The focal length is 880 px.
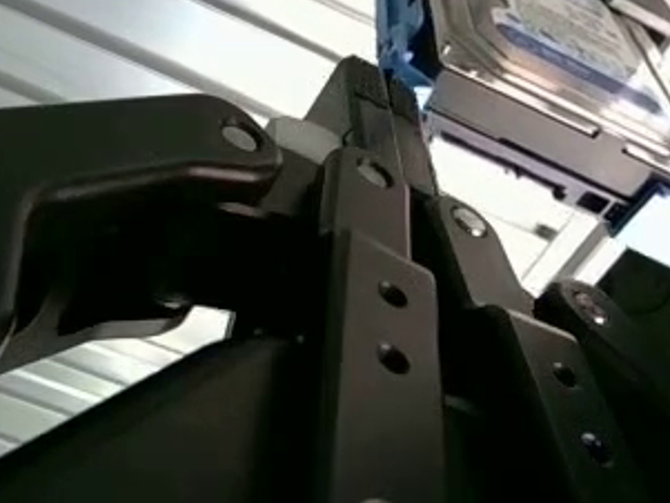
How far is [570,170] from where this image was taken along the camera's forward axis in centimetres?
23.1

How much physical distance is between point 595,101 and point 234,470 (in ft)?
0.62

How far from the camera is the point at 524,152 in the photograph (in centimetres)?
22.8

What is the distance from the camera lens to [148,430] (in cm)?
7.5

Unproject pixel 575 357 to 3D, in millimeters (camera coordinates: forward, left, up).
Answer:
(103, -28, -12)

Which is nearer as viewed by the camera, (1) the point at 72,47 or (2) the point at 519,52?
(2) the point at 519,52

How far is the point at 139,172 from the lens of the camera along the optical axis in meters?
0.10

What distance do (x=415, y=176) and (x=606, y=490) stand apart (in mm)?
64

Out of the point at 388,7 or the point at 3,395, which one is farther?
the point at 3,395

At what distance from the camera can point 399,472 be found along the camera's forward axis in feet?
0.24

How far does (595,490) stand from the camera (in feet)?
0.27

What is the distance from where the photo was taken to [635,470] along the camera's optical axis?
0.289 feet

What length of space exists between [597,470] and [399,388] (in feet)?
0.07

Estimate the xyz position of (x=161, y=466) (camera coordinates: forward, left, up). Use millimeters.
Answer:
(72, 14, -17)

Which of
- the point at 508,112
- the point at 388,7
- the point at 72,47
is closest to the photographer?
the point at 508,112

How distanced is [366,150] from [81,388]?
42.5cm

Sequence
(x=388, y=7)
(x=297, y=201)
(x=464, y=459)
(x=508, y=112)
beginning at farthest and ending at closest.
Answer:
1. (x=388, y=7)
2. (x=508, y=112)
3. (x=297, y=201)
4. (x=464, y=459)

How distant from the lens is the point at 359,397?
79mm

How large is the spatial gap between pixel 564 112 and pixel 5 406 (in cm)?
41.5

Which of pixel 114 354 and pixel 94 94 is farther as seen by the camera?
pixel 114 354

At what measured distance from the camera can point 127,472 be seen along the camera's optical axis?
7.0 centimetres

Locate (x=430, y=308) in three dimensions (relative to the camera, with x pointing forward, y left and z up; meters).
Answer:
(0.098, -0.010, -0.006)
